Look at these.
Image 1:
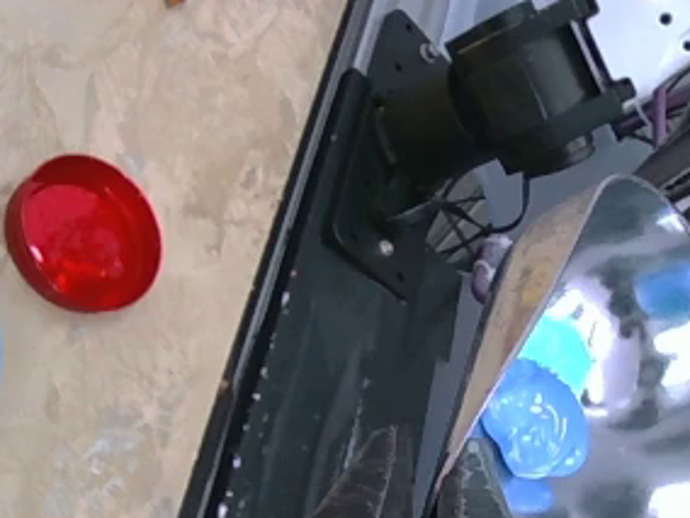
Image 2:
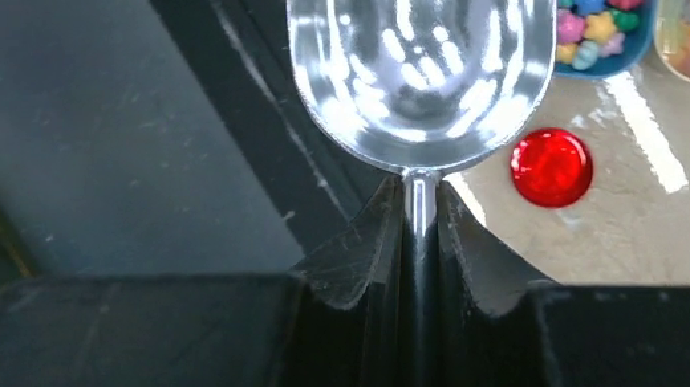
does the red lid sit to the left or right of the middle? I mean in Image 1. Left
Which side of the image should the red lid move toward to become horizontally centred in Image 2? Left
